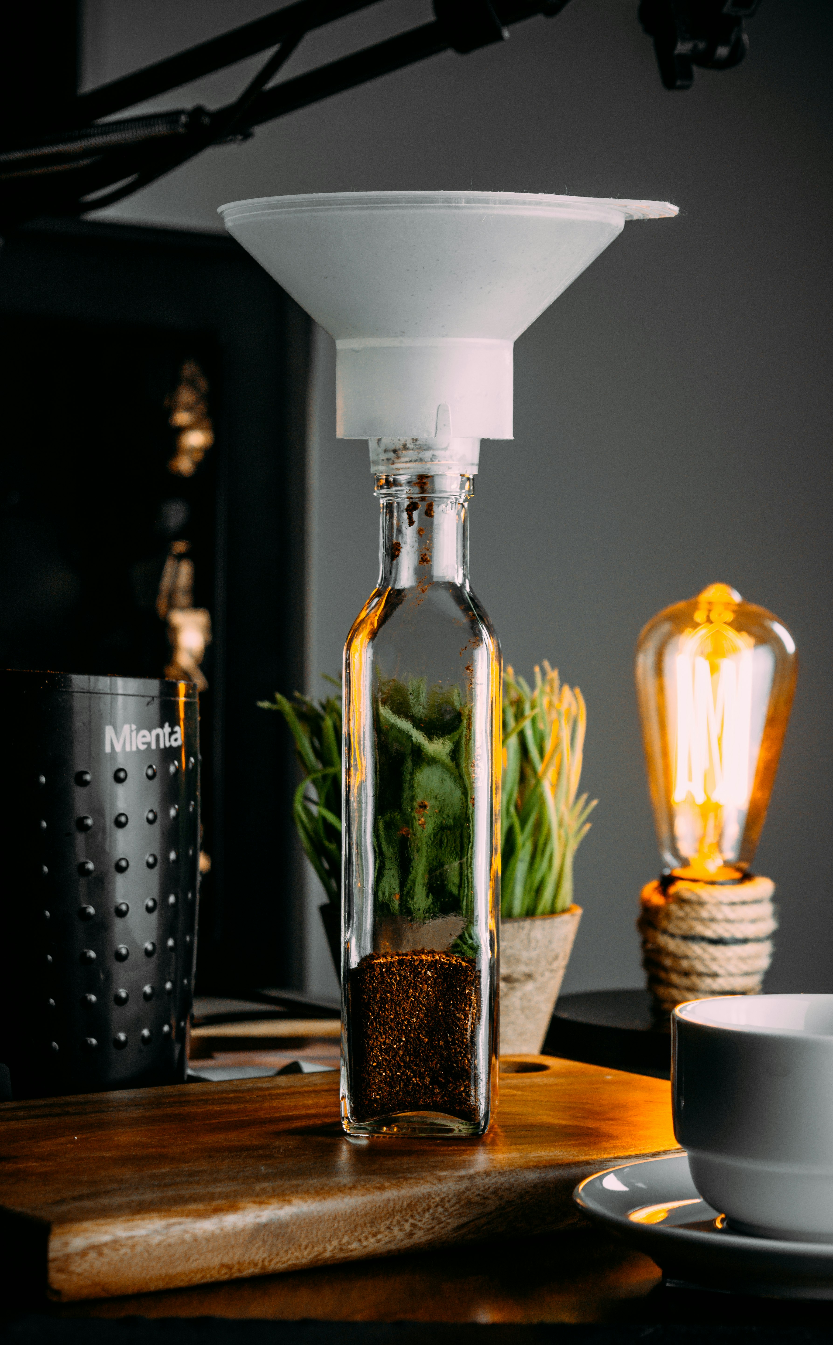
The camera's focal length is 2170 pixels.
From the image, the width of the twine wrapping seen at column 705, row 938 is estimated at 6 centimeters.
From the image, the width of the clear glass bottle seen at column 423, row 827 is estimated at 4 centimeters.
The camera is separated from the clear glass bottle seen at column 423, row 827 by 63 centimeters.
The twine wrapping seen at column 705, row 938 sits 98 centimeters from the camera.
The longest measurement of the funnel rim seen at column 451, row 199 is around 13 centimeters.
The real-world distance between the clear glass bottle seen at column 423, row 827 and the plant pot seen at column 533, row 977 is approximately 26 centimeters.
